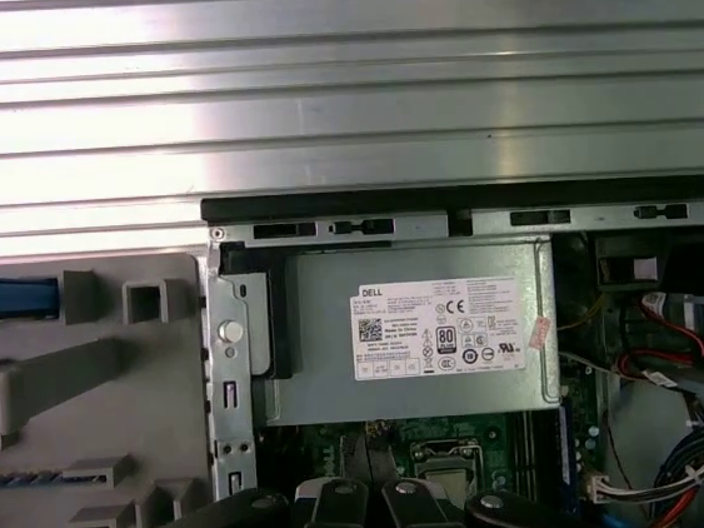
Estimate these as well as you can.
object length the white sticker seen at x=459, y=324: 3.0in
